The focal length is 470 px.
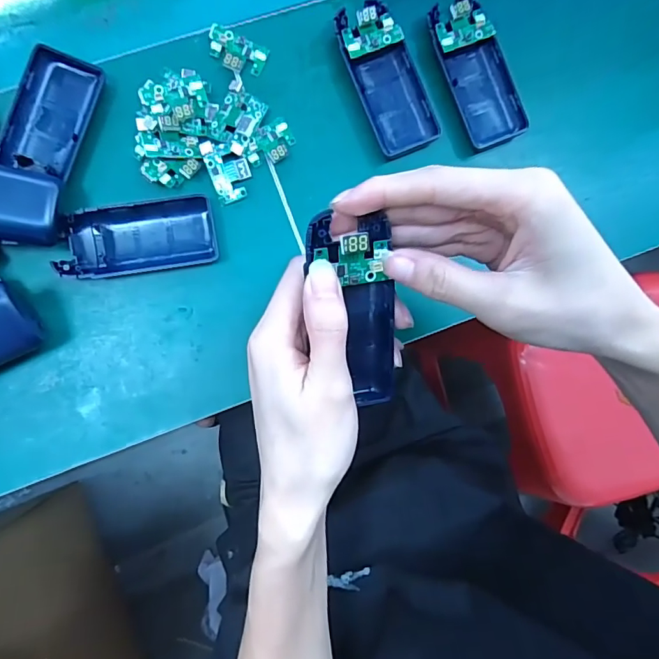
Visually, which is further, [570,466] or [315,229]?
[570,466]

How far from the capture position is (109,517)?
101.8 centimetres

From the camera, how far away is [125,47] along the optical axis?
320mm

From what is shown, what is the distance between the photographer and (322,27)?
13.09 inches

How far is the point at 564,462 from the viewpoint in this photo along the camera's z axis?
63.9 cm

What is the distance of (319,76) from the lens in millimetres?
333

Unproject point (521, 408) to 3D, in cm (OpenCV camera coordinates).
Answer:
(27.3, 11.3, 67.1)

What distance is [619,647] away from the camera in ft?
0.829

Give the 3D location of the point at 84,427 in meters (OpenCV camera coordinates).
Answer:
(-0.164, 0.065, 0.313)

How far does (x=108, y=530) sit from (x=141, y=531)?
0.225 feet

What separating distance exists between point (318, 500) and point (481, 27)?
32.9cm

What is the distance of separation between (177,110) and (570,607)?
39.6cm

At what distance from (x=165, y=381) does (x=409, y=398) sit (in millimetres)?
269

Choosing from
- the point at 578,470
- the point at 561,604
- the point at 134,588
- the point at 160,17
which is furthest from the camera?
the point at 134,588

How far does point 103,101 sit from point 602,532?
1138 millimetres

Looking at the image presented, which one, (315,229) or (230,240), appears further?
(230,240)

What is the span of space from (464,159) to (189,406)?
26.3 cm

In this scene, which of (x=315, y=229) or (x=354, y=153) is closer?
(x=315, y=229)

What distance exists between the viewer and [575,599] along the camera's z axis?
0.286 meters

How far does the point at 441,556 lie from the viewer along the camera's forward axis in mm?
373

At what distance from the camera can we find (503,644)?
0.932 ft

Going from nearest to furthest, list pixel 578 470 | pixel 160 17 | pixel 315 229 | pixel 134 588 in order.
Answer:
pixel 315 229 → pixel 160 17 → pixel 578 470 → pixel 134 588

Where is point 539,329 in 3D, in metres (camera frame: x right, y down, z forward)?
(0.091, 0.000, 0.205)
